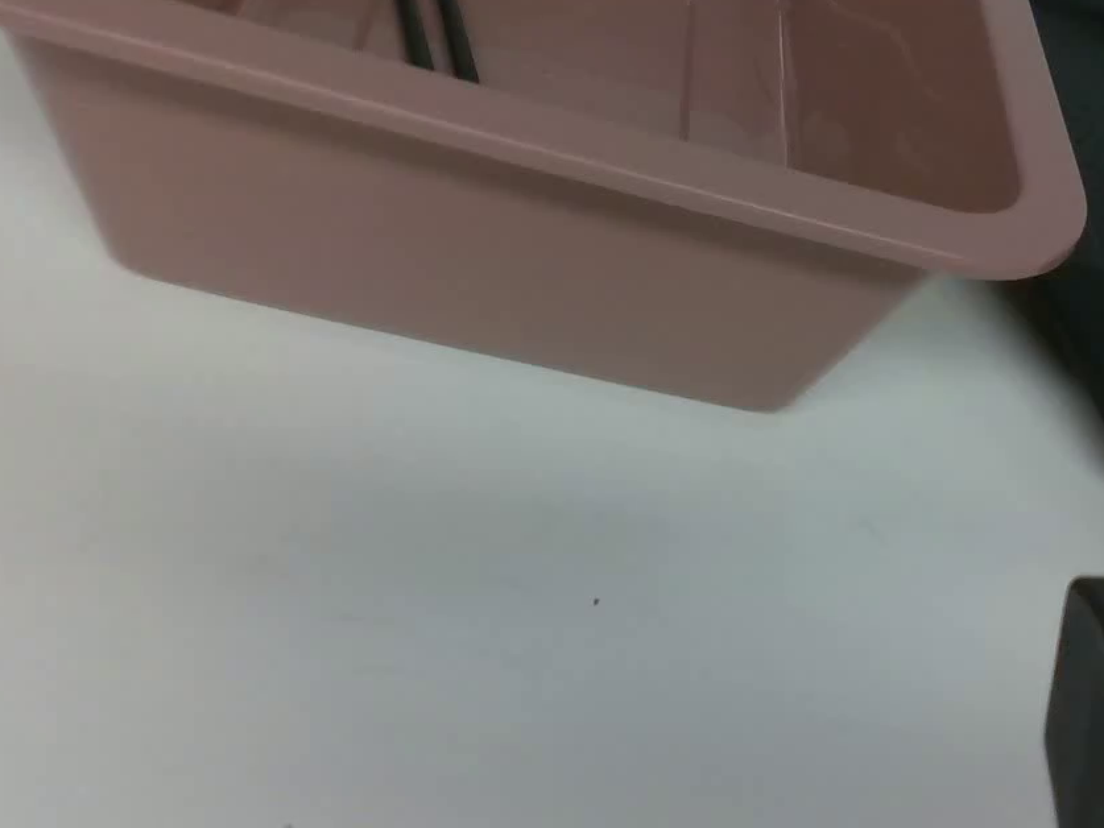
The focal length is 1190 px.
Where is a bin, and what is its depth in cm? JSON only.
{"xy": [516, 226], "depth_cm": 22.9}
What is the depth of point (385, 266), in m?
0.25
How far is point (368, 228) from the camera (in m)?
0.24
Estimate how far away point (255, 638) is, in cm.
21.8
